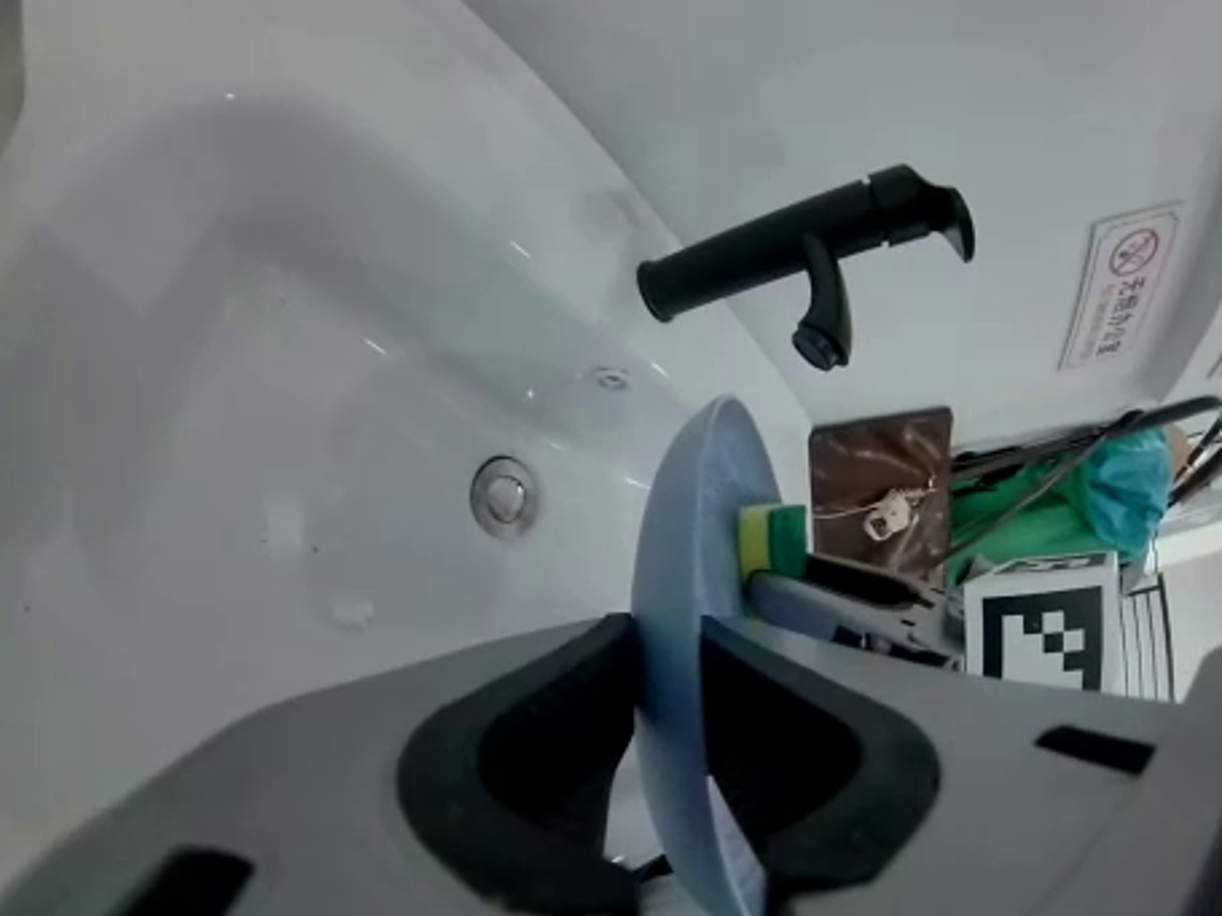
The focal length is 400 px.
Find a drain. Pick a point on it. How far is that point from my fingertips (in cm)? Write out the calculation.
Where the fingertips would meet: pixel (685, 609), depth ≈ 11.0 cm
Drain: pixel (503, 490), depth ≈ 29.1 cm
Ahead = object depth - fingertip depth = 29.1 - 11.0 = 18.1 cm
Right of the fingertips ≈ -12.3 cm
Down from the fingertips ≈ -0.3 cm
Distance = √(ahead² + right² + down²) = √(18.1² + (-12.3)² + (-0.3)²) = 21.9 cm
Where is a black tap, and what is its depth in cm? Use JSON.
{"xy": [890, 208], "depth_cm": 18.3}
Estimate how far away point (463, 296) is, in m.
0.21
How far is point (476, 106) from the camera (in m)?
0.17
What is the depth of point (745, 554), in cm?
23.5
